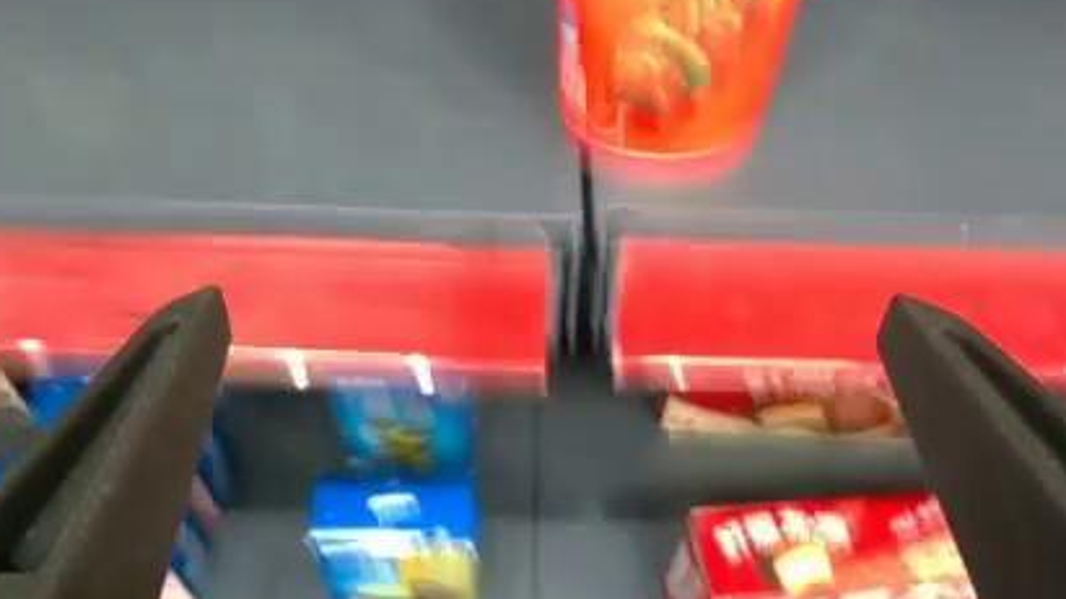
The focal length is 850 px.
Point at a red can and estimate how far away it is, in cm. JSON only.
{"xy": [683, 9], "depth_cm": 21.8}
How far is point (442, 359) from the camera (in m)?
0.259
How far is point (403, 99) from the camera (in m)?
0.275
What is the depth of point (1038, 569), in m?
0.088
